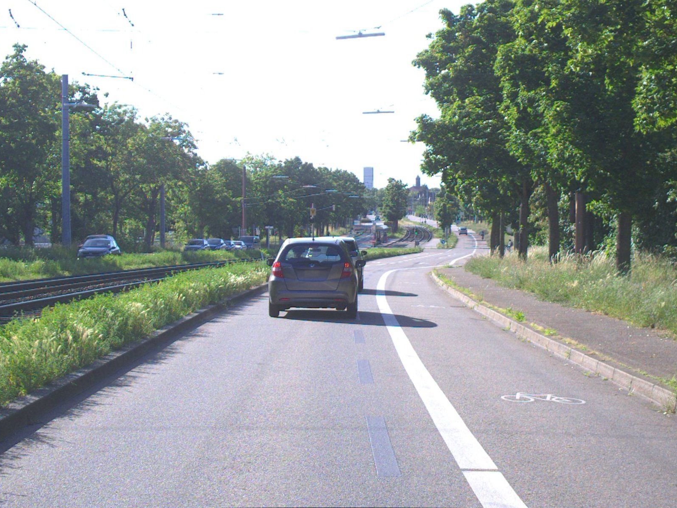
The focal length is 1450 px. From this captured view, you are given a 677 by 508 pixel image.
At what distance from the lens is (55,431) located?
1116 cm

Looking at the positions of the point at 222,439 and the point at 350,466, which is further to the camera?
the point at 222,439

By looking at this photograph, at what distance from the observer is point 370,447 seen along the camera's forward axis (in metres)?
10.3

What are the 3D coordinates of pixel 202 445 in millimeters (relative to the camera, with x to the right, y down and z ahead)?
(-969, 1358, 10335)

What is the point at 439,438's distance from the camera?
35.8 feet

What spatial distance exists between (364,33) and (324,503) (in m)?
39.7

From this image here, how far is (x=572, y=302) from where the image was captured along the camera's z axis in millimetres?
30942

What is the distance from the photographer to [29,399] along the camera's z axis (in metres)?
11.9

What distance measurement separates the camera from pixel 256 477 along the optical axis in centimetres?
904

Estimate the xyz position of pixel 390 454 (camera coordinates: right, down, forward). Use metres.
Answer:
(0.36, 1.38, 10.05)

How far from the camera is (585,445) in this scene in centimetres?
1079

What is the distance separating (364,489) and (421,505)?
0.60 metres

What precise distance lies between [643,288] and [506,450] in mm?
17472

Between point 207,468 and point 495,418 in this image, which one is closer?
point 207,468

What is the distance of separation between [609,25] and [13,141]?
47.6 metres

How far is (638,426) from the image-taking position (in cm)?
1211

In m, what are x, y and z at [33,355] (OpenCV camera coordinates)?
(-2.68, 0.88, 12.73)

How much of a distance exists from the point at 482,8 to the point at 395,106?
3122 centimetres

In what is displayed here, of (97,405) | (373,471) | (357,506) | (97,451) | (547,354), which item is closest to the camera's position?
(357,506)

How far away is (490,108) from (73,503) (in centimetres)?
3879

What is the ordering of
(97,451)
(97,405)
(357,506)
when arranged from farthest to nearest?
(97,405) → (97,451) → (357,506)

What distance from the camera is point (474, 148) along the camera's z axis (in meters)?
41.9
